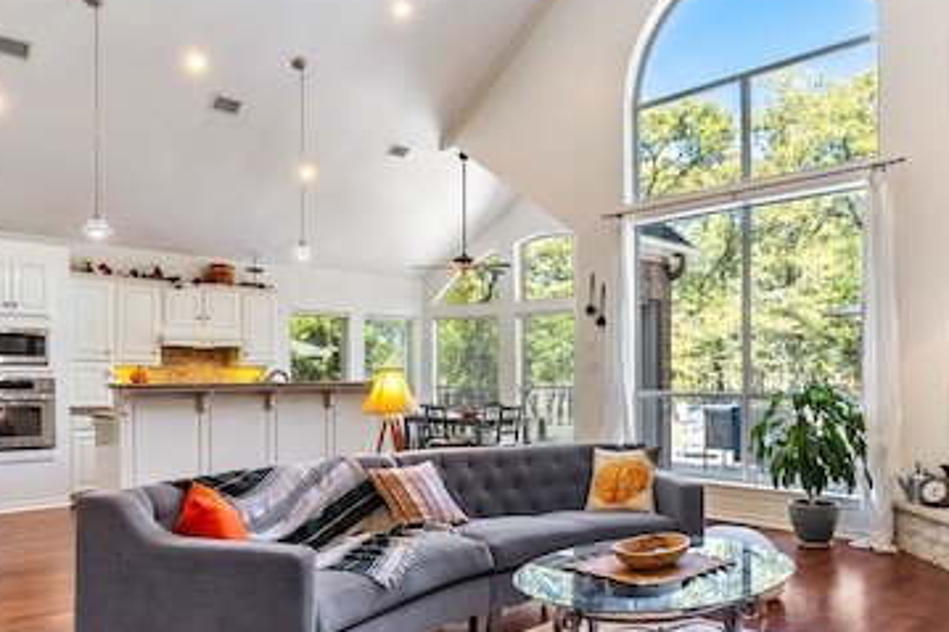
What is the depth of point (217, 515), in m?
2.725
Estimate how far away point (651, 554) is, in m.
2.707
